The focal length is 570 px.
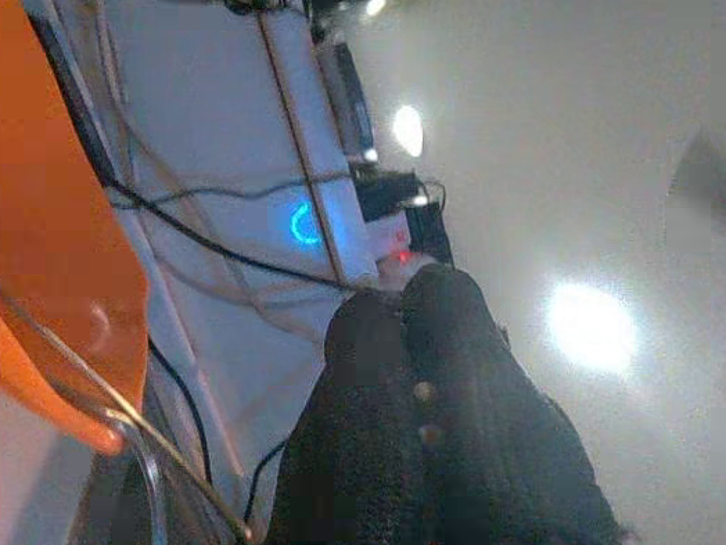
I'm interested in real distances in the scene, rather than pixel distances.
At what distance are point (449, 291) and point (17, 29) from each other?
0.225m

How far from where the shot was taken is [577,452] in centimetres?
6.3

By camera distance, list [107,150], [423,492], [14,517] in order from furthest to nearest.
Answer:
[107,150] → [14,517] → [423,492]

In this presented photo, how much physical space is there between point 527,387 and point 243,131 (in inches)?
18.29

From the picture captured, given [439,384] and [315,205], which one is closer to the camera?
[439,384]

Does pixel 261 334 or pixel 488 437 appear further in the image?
pixel 261 334

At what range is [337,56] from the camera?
1.594 ft

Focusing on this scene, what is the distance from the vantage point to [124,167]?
1.546ft

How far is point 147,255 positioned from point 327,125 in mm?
201

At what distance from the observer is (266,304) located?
0.546m

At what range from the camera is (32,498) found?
0.713 feet

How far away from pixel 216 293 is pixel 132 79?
0.662 feet

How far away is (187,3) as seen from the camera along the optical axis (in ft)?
1.507

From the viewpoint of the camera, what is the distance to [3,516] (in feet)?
0.639

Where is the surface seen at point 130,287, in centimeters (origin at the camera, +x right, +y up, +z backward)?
(-9.7, -0.7, -23.0)

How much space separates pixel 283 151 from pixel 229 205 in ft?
0.228

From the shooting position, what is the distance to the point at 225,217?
0.509 metres

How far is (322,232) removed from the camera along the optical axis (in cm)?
53.3

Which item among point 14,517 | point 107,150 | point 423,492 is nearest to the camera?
point 423,492

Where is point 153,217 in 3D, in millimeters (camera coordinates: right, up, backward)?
(-188, 49, -495)

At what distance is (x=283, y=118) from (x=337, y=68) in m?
0.065

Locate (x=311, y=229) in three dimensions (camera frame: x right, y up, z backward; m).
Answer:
(-0.050, 0.040, -0.530)
